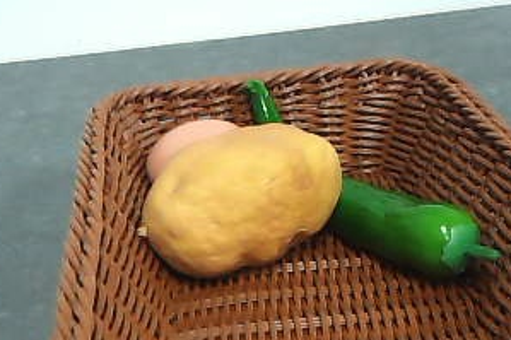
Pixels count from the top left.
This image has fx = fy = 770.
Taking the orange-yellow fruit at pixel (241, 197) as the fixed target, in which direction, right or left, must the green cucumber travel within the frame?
left
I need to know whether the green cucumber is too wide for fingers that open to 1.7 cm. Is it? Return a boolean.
true
